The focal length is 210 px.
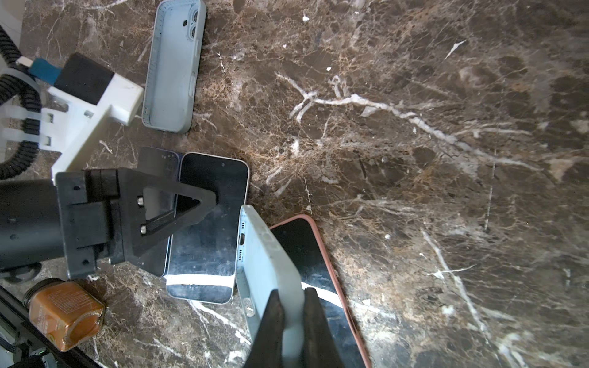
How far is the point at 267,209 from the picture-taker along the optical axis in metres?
0.218

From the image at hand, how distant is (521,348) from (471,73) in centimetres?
19.8

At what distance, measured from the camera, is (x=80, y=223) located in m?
0.138

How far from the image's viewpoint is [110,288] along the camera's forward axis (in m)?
0.293

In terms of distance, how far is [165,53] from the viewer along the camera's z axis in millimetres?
265

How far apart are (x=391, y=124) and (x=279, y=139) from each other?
0.107 metres

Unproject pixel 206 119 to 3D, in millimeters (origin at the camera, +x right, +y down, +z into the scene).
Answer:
(-105, -70, 245)

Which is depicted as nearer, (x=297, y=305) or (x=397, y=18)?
(x=297, y=305)

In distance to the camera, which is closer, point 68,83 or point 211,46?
point 68,83

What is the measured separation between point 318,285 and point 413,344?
88 mm

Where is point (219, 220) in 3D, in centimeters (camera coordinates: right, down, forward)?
(-8.3, 3.9, 22.8)

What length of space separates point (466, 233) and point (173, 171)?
29.6 cm

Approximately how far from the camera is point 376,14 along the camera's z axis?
0.612ft

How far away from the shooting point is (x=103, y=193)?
6.06 inches

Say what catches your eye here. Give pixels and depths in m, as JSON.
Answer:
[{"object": "light blue case", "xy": [271, 254], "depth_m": 0.100}, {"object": "salmon-cased phone", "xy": [306, 251], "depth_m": 0.194}, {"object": "empty grey case", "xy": [172, 73], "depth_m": 0.261}, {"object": "silver-rimmed phone", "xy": [204, 242], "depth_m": 0.234}]

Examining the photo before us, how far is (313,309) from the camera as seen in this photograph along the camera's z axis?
3.04 inches

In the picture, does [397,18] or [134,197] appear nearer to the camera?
[134,197]

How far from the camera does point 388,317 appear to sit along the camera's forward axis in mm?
179
